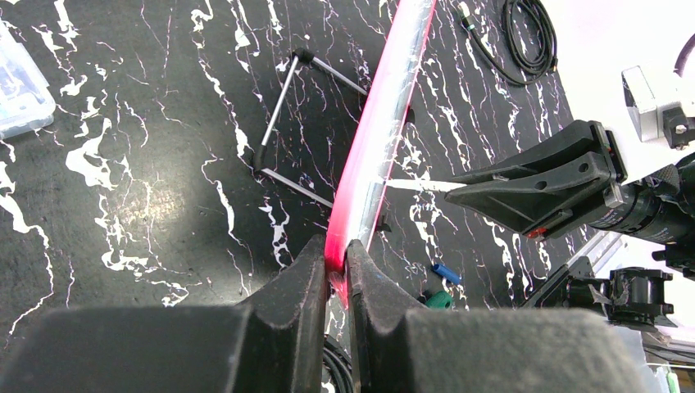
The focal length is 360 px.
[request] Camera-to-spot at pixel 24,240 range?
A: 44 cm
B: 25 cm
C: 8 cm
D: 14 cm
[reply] B: 25 cm
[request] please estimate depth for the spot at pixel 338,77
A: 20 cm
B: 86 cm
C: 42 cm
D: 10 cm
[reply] C: 42 cm
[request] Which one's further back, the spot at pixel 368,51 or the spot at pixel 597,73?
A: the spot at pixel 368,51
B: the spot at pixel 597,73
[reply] B: the spot at pixel 597,73
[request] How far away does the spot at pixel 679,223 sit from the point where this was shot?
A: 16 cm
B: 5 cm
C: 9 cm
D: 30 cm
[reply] D: 30 cm
